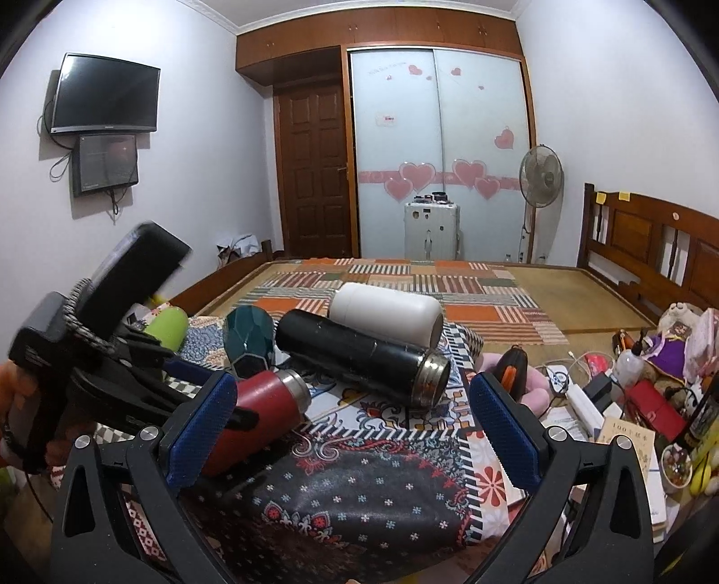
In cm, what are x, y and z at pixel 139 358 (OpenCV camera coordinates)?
(-15.8, 4.5, 16.0)

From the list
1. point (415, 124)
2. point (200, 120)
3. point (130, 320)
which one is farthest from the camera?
point (415, 124)

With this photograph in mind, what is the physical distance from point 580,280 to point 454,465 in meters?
1.450

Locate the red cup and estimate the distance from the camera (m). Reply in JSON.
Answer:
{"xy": [261, 413], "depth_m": 0.201}

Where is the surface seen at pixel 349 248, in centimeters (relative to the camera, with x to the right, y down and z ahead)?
(-1.8, -52.6, 291.7)

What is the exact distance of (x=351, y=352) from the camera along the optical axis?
0.278m

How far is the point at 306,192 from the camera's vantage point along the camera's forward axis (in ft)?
9.102

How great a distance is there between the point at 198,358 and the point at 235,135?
7.849ft

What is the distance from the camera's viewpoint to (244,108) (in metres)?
2.063

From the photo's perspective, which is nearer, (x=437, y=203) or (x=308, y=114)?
(x=437, y=203)

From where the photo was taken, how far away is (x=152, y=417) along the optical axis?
10.0 cm

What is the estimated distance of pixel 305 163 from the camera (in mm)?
2646

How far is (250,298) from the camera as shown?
3.506ft

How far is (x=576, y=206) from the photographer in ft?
4.143

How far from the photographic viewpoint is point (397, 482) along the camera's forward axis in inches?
7.22

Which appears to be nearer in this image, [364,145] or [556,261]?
[556,261]

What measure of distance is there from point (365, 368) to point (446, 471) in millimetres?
126

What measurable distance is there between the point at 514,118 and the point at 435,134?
71.9 centimetres
